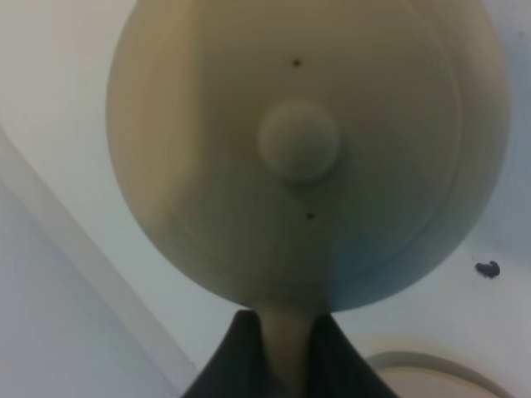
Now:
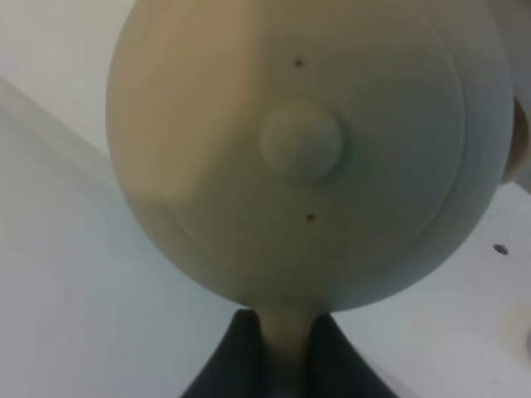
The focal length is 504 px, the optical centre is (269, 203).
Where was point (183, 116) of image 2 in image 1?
[125, 43]
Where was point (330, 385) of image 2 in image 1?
on the gripper
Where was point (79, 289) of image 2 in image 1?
out of view
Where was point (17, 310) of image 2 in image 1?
out of view
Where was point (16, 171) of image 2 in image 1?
out of view
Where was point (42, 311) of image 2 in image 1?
out of view
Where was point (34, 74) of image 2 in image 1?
out of view
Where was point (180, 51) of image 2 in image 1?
out of view
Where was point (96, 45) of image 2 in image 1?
out of view
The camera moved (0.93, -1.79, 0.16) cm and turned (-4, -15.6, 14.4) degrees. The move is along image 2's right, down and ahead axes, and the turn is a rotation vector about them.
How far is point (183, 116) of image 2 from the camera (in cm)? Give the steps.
Same point in image 1: (125, 43)
Lens distortion: small
Corrected for the turn = (125, 43) rotated by (4, 15.6, -14.4) degrees = (225, 36)
Parallax in y = 36 - 116 = -80 px
Pixels from centre = 36 - 203 = -167 px
Depth = (focal length * move down - pixels from centre * move ahead) / parallax = (504 * (-1.79) - (-167) * 0.16) / (-80) = (-902.16 - (-26.72)) / (-80) = -875.44 / (-80) = 10.9 cm
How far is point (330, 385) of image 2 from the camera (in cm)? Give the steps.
Same point in image 1: it moves with the camera, so can't triangulate
Estimated depth ~ 8.7 cm
